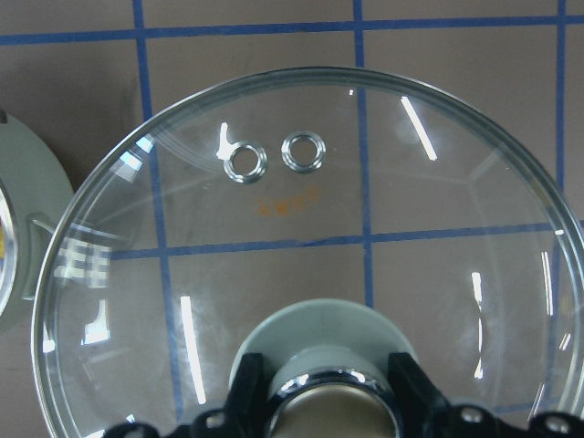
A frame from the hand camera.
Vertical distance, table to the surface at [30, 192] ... 96 mm
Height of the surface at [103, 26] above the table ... 0 mm
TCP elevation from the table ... 332 mm
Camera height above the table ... 481 mm
